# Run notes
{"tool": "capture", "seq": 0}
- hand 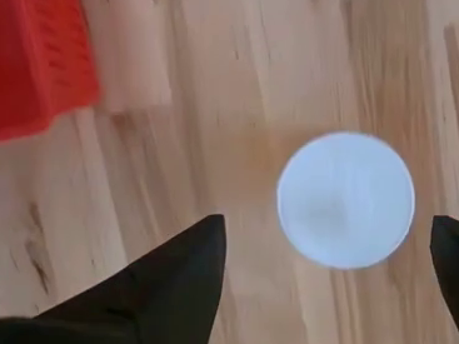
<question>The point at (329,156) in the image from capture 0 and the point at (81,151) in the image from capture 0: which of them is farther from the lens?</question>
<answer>point at (81,151) in the image from capture 0</answer>
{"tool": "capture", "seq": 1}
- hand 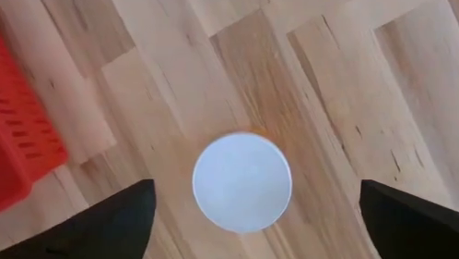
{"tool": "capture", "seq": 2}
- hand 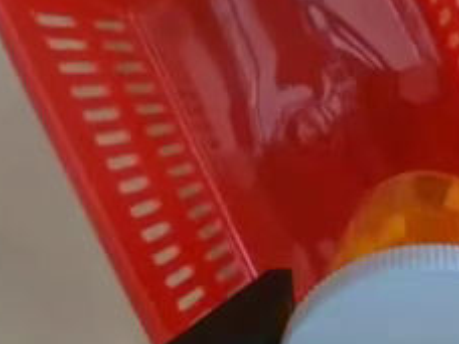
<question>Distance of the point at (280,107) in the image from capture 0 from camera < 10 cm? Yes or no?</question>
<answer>no</answer>
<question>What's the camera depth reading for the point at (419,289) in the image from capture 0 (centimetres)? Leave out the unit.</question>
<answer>18.9</answer>
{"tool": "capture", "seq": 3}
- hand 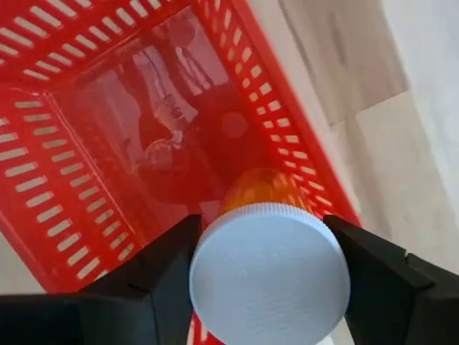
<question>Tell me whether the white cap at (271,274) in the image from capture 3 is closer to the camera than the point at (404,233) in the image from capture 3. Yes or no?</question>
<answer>yes</answer>
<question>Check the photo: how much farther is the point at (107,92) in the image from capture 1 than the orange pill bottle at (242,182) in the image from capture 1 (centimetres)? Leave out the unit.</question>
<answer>7.2</answer>
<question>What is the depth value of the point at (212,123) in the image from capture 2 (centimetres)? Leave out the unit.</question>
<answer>22.0</answer>
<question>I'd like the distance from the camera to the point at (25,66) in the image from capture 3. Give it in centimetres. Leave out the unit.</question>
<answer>13.6</answer>
